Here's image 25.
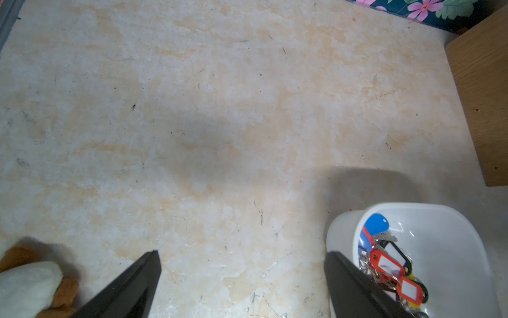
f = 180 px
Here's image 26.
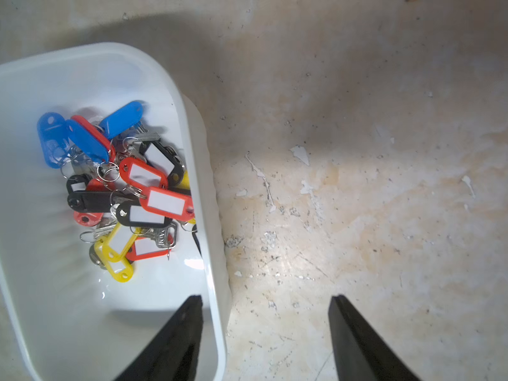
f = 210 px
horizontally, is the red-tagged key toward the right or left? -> left
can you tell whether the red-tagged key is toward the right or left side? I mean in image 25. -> right
